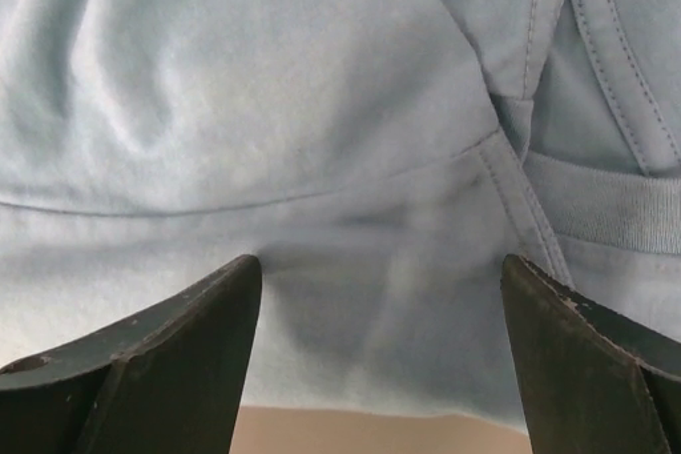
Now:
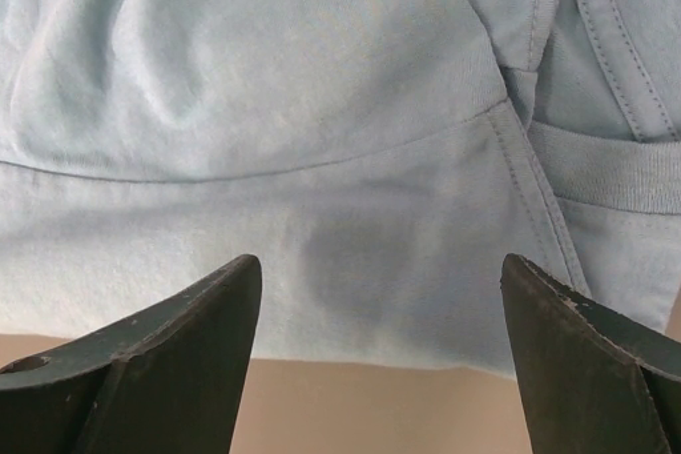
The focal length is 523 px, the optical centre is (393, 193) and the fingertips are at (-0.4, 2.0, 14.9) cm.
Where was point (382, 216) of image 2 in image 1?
[366, 253]
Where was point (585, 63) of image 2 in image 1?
[586, 88]
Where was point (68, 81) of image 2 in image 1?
[25, 110]
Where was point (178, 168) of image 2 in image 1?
[148, 200]
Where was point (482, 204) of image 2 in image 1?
[474, 241]
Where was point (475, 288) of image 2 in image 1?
[467, 329]
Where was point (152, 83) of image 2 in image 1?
[116, 110]
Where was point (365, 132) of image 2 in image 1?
[347, 164]
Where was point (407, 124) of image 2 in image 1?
[391, 156]
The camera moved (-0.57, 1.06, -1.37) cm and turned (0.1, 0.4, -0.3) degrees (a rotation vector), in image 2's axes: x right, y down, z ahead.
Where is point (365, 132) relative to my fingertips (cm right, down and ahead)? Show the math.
Match in image 1: (347, 164)
Lens distortion: small
Corrected for the turn = (347, 164) rotated by (-0.1, -0.4, 0.3) degrees = (343, 165)
Disparity in y = 165 - 132 = 33 px
Pixels from centre = 165 - 193 = -28 px
Depth = (focal length * move down - pixels from centre * move ahead) / disparity = (523 * 1.06 - (-28) * (-1.37)) / 33 = (554.38 - 38.36) / 33 = 516.02 / 33 = 15.6 cm
Right of the camera = (x - centre x) * depth / focal length = (365 - 393) * 15.6 / 523 = -0.8 cm
Down from the camera = (y - centre y) * depth / focal length = (132 - 193) * 15.6 / 523 = -1.8 cm
From the fingertips = (right, down, depth) - fingertips = (-0.8, -1.8, 15.6) - (-0.4, 2.0, 14.9) = (-0.4, -3.8, 0.7) cm
Between the fingers? no
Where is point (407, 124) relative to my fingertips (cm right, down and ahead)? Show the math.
Match in image 1: (391, 156)
Lens distortion: small
Corrected for the turn = (391, 156) rotated by (-0.1, -0.4, 0.3) degrees = (388, 157)
Disparity in y = 157 - 124 = 33 px
Pixels from centre = 157 - 193 = -36 px
Depth = (focal length * move down - pixels from centre * move ahead) / disparity = (523 * 1.06 - (-36) * (-1.37)) / 33 = (554.38 - 49.32) / 33 = 505.06 / 33 = 15.3 cm
Right of the camera = (x - centre x) * depth / focal length = (407 - 393) * 15.3 / 523 = 0.4 cm
Down from the camera = (y - centre y) * depth / focal length = (124 - 193) * 15.3 / 523 = -2.0 cm
From the fingertips = (right, down, depth) - fingertips = (0.4, -2.0, 15.3) - (-0.4, 2.0, 14.9) = (0.8, -4.0, 0.4) cm
Between the fingers? no
